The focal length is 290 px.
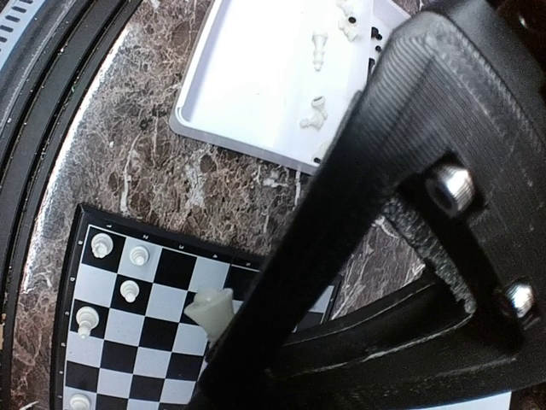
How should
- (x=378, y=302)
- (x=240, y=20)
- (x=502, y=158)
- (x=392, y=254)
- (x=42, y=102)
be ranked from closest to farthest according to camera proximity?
1. (x=502, y=158)
2. (x=378, y=302)
3. (x=42, y=102)
4. (x=240, y=20)
5. (x=392, y=254)

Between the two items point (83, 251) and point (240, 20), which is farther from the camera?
point (240, 20)

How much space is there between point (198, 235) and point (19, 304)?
185 millimetres

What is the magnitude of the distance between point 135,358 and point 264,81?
0.290 metres

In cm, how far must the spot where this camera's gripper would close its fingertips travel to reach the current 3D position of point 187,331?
17.7

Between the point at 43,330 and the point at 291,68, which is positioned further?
the point at 291,68

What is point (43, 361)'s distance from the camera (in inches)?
7.64

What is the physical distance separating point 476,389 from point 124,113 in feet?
0.882

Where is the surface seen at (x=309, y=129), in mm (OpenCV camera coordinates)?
(47, -81, 301)

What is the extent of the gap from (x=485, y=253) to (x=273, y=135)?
0.857ft

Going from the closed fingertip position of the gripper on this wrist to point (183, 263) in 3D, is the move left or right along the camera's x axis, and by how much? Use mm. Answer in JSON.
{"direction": "left", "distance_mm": 69}

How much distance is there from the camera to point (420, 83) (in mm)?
29

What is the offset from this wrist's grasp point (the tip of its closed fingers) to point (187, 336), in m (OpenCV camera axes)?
(-0.071, 0.068, 0.150)

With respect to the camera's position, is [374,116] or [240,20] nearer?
[374,116]

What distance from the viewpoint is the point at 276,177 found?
0.960 ft

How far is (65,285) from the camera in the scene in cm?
19.3

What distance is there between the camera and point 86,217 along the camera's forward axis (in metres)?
0.200

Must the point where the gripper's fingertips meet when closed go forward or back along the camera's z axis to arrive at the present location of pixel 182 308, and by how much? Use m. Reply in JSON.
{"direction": "forward", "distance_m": 0.147}

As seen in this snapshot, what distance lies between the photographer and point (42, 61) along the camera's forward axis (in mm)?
181

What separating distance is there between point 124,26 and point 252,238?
0.239 metres

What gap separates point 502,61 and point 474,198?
18 mm

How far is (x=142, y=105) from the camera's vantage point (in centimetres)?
22.9

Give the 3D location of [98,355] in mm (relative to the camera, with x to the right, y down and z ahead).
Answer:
(-146, 132, 206)

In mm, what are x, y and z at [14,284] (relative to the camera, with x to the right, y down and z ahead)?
(-218, 68, 184)

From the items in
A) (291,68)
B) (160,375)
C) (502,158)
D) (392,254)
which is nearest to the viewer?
(502,158)

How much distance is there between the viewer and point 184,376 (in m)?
0.243

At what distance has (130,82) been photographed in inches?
8.73
